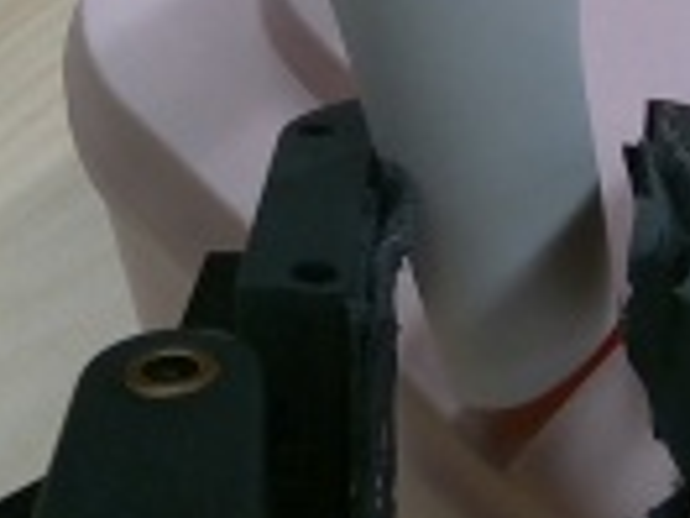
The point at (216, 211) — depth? Approximately 11.9 cm.
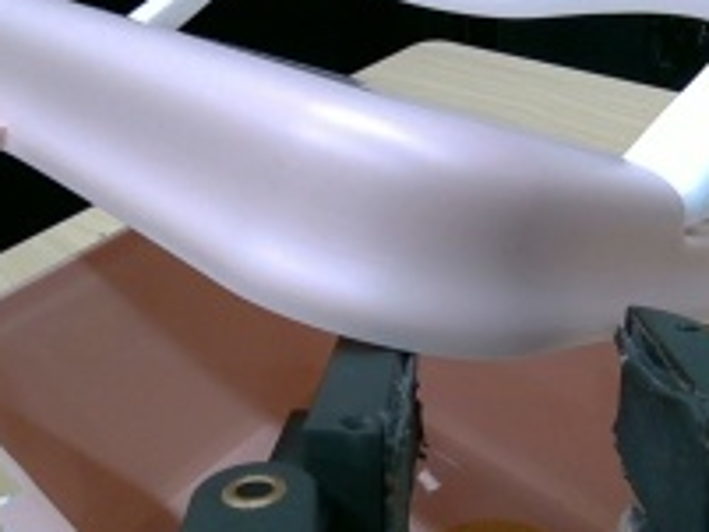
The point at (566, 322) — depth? Approximately 9.5 cm.
